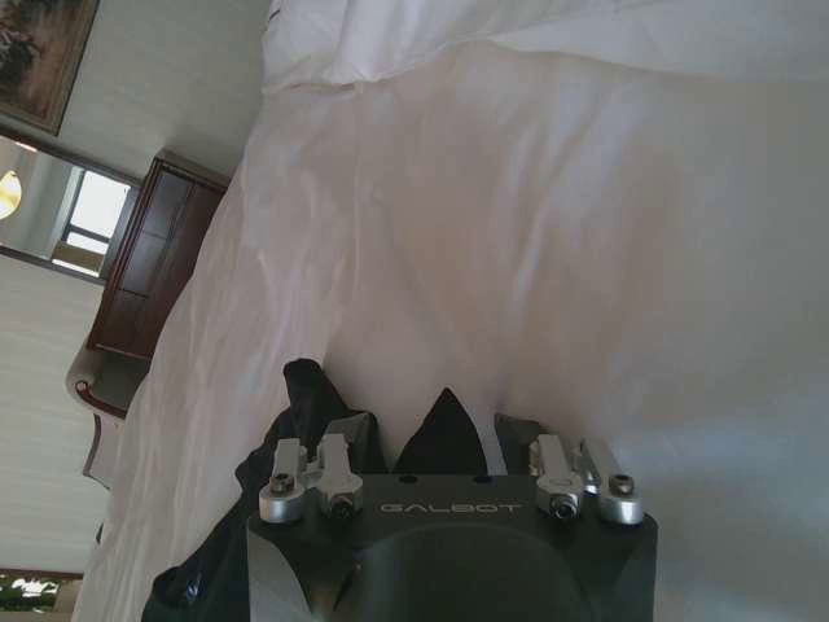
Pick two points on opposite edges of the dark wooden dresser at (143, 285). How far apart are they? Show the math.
Physical size ≈ 115.2 cm
Edge pixels: (116, 351), (193, 164)
Size in the image = sqrt((193 - 116)^2 + (351 - 164)^2) = 202 px
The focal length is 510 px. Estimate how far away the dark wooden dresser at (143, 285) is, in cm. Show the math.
Distance = focal length * physical size / size in the image = 510 * 115.2 / 202 = 290.9 cm
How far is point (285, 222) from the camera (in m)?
0.576
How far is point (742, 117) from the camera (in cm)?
15.5
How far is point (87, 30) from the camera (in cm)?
266.2
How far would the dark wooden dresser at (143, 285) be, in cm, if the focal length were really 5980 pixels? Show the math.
Distance = focal length * physical size / size in the image = 5980 * 115.2 / 202 = 3410.4 cm
